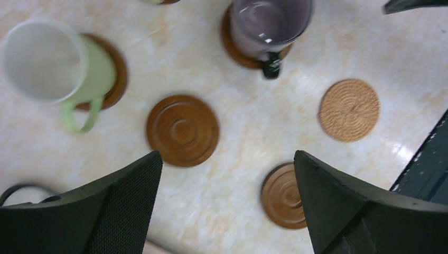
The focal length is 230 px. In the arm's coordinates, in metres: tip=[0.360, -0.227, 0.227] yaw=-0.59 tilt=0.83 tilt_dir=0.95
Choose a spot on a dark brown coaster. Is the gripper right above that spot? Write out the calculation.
Dark brown coaster: pixel (182, 128)
Where the gripper would land: (223, 133)
Gap right in the image ≈ -0.061 m
Gap up in the image ≈ 0.008 m
Image right, in the arm's axes = (cos(yaw), sin(yaw)) = (cos(-0.59), sin(-0.59)) = (0.831, -0.556)
Image up, in the arm's axes = (-sin(yaw), cos(yaw)) = (0.556, 0.831)
Move = gap right * image right + gap up * image up = -0.061 * (0.831, -0.556) + 0.008 * (0.556, 0.831) = (-0.046, 0.041) m
New position = tip + move = (0.360, -0.227) + (-0.046, 0.041) = (0.314, -0.186) m
Distance to move = sqrt((-0.046)^2 + 0.041^2) = 0.062 m
Lined up (within 0.02 m)? 0.062 >= 0.02, so no
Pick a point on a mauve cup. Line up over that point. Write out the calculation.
Mauve cup: pixel (269, 22)
Where the gripper would land: (223, 133)
Gap right in the image ≈ 0.067 m
Gap up in the image ≈ 0.163 m
Image right, in the arm's axes = (cos(yaw), sin(yaw)) = (cos(-0.59), sin(-0.59)) = (0.831, -0.556)
Image up, in the arm's axes = (-sin(yaw), cos(yaw)) = (0.556, 0.831)
Move = gap right * image right + gap up * image up = 0.067 * (0.831, -0.556) + 0.163 * (0.556, 0.831) = (0.146, 0.098) m
New position = tip + move = (0.360, -0.227) + (0.146, 0.098) = (0.506, -0.129) m
Distance to move = sqrt(0.146^2 + 0.098^2) = 0.176 m
Lined up to begin with (within 0.02 m)? 0.176 >= 0.02, so no
